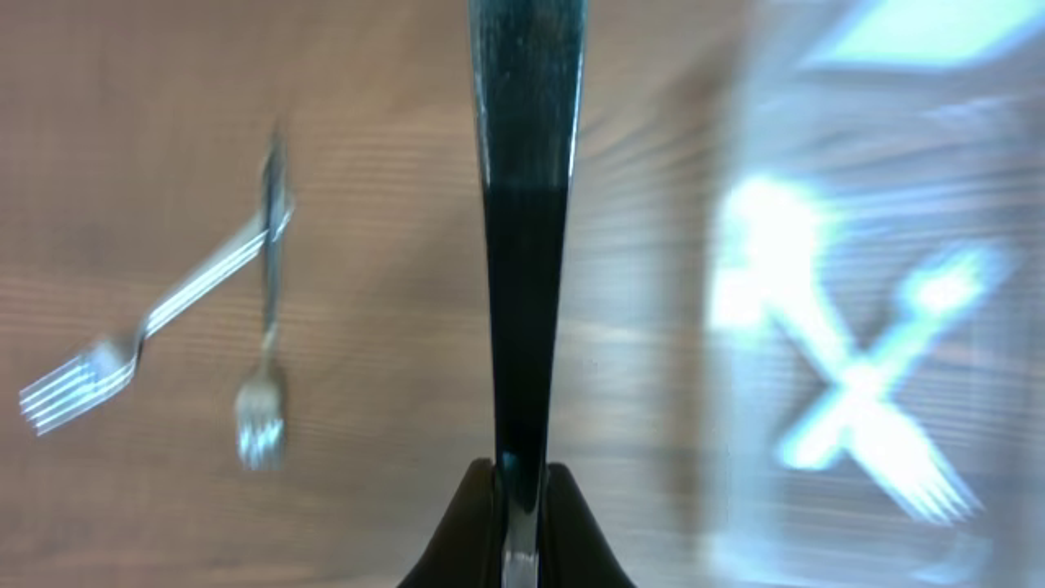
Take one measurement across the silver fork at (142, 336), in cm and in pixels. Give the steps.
Physical size ≈ 18.1 cm
Edges: (30, 421), (258, 249)
Size in the image = √((258 − 30)² + (421 − 249)²) = 286 px
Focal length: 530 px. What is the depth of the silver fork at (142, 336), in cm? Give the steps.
Depth = focal length × physical size / size in the image = 530 × 18.1 / 286 = 33.5 cm
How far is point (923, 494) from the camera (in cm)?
30.2
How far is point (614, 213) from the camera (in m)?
0.314
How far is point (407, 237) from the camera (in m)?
0.319
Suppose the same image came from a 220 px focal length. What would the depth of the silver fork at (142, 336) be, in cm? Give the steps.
Depth = focal length × physical size / size in the image = 220 × 18.1 / 286 = 13.9 cm
